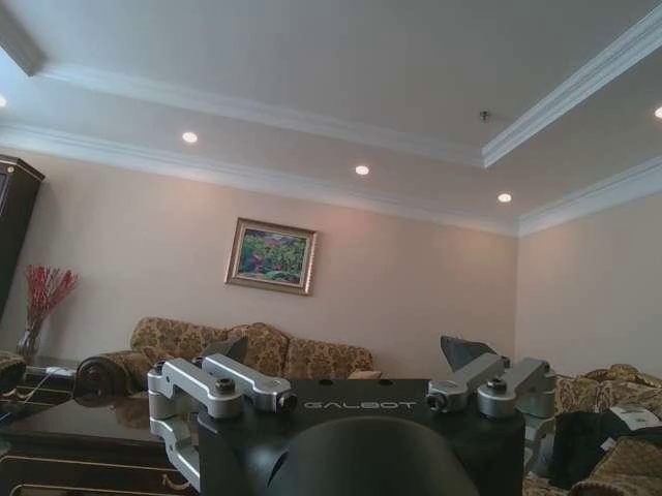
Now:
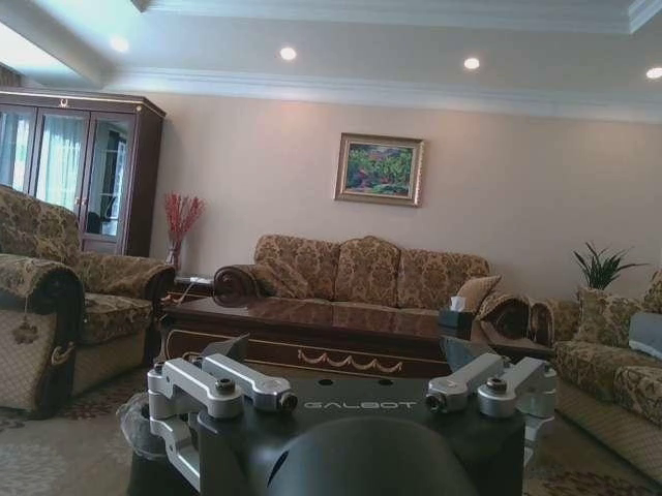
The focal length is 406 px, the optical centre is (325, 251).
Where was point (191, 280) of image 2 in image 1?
[48, 371]
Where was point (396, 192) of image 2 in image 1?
[288, 280]
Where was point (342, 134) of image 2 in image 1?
[239, 219]
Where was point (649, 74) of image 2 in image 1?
[500, 198]
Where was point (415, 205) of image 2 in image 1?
[305, 293]
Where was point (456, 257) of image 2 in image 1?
[342, 349]
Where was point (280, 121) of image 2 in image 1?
[175, 199]
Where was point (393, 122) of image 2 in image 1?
[289, 212]
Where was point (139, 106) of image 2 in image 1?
[11, 168]
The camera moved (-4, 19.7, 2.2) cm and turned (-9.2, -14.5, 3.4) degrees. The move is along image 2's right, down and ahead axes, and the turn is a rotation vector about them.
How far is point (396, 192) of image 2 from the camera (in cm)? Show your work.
In image 1: (288, 280)
Lens distortion: small
Corrected for the turn = (288, 280) rotated by (9.2, 14.5, -3.4) degrees = (391, 213)
Disparity in y = 213 - 192 = 21 px
Pixels from centre = 213 - 251 = -38 px
Depth = (focal length * move down - pixels from centre * move ahead) / disparity = (406 * 19.7 - (-38) * 2.2) / 21 = (7998.2 - (-83.6)) / 21 = 8081.8 / 21 = 384.8 cm
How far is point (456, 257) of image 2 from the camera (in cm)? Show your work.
In image 1: (342, 349)
Lens distortion: small
Corrected for the turn = (342, 349) rotated by (9.2, 14.5, -3.4) degrees = (451, 280)
Disparity in y = 280 - 257 = 23 px
Pixels from centre = 280 - 251 = 29 px
Depth = (focal length * move down - pixels from centre * move ahead) / disparity = (406 * 19.7 - 29 * 2.2) / 23 = (7998.2 - 63.8) / 23 = 7934.4 / 23 = 345.0 cm
